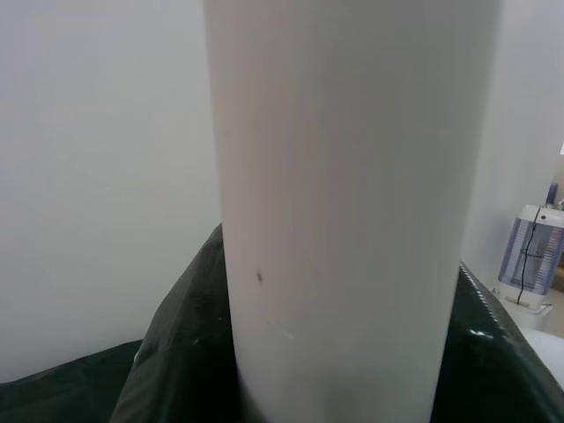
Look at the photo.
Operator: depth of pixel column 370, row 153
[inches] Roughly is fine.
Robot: 2 inches
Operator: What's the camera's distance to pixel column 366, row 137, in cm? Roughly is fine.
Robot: 5 centimetres
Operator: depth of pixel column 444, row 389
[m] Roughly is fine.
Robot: 0.06 metres
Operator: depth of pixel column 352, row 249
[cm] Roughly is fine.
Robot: 6 centimetres
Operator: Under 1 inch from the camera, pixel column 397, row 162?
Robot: No
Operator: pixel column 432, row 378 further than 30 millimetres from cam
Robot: Yes
